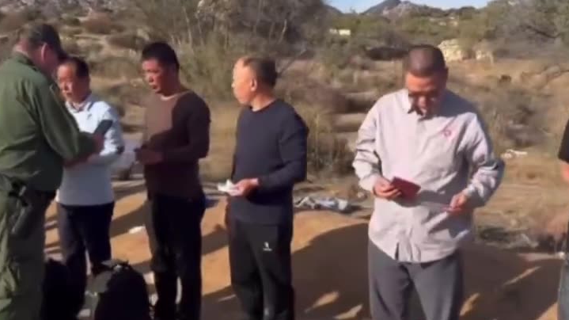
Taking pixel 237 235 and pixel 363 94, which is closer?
pixel 237 235

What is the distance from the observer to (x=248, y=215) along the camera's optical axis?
17.7ft

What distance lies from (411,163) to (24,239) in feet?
6.50

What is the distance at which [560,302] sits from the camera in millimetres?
4696

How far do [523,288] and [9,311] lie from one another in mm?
4073

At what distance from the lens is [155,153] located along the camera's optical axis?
5627 mm

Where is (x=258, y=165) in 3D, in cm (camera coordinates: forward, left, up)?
(533, 14, -3)

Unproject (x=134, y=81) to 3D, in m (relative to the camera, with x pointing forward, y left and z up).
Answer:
(23.85, 3.71, 1.92)

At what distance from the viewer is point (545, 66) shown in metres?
26.8

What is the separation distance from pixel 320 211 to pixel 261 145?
12.7ft

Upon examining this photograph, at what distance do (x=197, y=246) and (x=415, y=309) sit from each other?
1.74m

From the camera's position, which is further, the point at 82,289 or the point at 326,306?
the point at 326,306

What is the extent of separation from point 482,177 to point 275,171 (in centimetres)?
117

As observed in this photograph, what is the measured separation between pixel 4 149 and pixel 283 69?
1854 cm

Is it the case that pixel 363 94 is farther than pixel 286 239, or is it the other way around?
pixel 363 94

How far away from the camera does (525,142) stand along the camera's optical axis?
17595mm

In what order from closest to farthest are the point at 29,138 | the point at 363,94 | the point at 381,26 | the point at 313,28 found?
the point at 29,138
the point at 363,94
the point at 313,28
the point at 381,26

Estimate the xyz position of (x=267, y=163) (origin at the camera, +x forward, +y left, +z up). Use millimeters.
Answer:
(5310, 96, -20)

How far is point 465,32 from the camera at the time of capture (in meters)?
33.9

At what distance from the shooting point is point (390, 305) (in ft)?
16.1

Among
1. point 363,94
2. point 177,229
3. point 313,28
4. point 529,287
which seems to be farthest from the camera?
point 313,28

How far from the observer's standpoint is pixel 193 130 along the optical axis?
567 cm

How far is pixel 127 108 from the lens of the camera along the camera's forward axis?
67.6 feet
